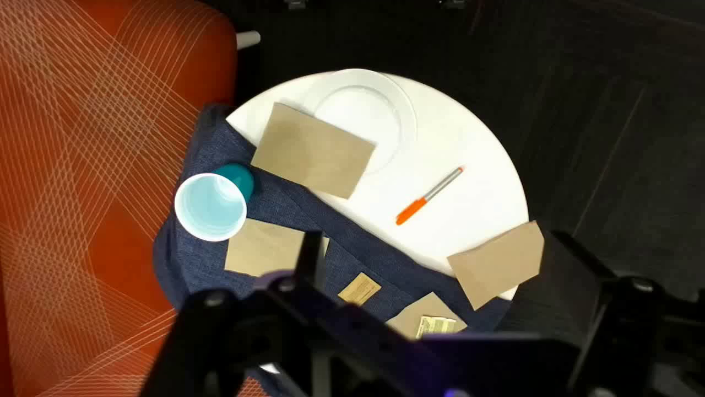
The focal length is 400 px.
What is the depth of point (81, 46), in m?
0.840
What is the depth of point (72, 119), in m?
0.885
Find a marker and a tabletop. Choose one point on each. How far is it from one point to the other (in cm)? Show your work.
Marker: at (427, 197), depth ≈ 65.2 cm
Tabletop: at (468, 135), depth ≈ 62.1 cm
Offset in the image plane ≈ 11.1 cm
Depth offset = 65.2 − 62.1 = 3.1 cm
Straight-line distance = √(offset in the image plane² + depth offset²) = √(11.1² + 3.1²) = 11.5 cm
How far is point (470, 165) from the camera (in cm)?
63.8
